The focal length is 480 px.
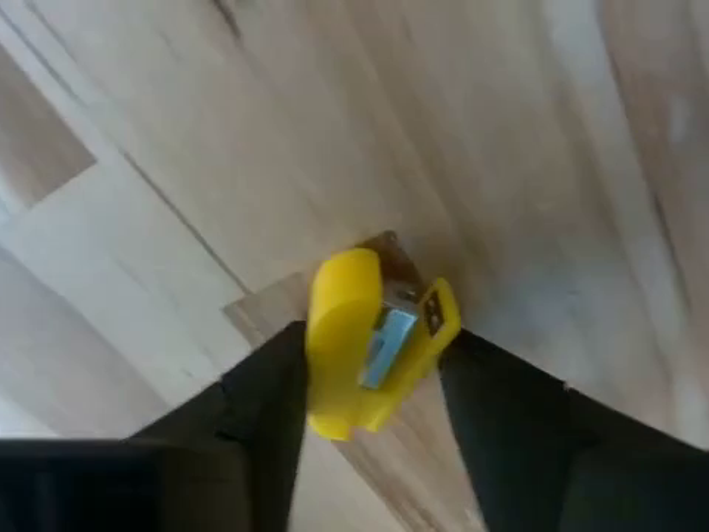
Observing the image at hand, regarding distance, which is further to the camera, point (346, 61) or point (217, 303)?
point (217, 303)

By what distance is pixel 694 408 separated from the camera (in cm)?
10.8

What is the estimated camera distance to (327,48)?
76 mm

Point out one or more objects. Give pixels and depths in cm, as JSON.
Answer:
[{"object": "small yellow stapler remover", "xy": [368, 348], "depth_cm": 8.4}]

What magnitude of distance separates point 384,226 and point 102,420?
3.54 inches

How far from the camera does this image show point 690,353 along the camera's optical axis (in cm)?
10.1

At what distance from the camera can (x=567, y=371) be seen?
0.10m

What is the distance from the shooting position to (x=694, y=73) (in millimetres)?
75

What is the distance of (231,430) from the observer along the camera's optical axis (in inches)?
2.37

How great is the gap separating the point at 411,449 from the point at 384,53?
9.0 cm

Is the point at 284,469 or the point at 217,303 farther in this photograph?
the point at 217,303

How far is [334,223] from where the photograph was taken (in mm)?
90

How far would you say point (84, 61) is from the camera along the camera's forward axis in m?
0.08

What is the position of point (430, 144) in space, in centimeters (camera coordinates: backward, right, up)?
(-8.2, 1.3, 2.1)

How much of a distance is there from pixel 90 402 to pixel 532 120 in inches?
4.65

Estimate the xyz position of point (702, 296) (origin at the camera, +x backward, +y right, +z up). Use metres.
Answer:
(-0.094, 0.067, -0.006)

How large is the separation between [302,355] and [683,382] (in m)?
0.08
